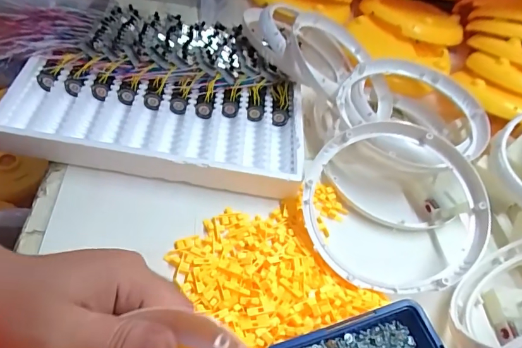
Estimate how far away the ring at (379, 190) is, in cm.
43.0
